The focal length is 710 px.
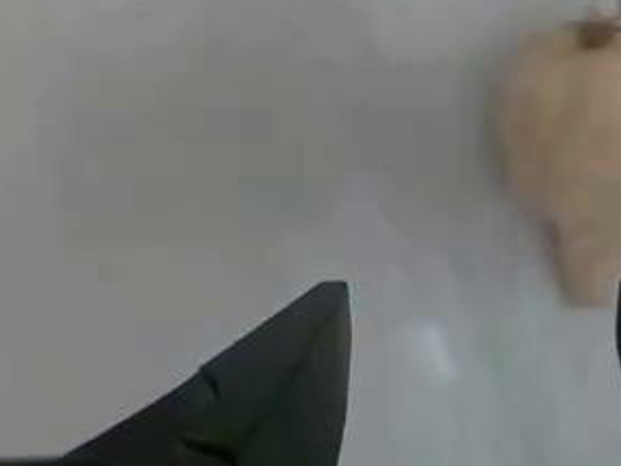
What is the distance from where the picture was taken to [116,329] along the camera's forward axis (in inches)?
6.33

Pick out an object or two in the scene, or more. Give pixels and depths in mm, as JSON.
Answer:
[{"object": "garlic bulb", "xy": [602, 152], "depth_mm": 117}]

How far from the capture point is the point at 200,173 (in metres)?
0.152

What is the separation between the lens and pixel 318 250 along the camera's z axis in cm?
15.9

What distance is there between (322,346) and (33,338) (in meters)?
0.092

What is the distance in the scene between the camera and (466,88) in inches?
5.94

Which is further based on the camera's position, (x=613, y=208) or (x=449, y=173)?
(x=449, y=173)

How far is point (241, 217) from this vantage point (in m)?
0.156

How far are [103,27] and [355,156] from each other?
56mm

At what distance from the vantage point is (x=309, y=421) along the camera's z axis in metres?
0.086

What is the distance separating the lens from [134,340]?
162 millimetres

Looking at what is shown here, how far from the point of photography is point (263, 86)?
0.148 m

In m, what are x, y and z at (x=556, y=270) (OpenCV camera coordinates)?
(0.060, 0.009, 0.166)

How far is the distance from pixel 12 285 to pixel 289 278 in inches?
2.22

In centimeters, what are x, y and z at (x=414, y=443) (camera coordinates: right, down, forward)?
(2.6, 5.2, 17.6)

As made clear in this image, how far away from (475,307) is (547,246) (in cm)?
2.3

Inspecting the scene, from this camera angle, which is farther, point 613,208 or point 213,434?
point 613,208

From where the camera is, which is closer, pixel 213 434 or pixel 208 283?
pixel 213 434
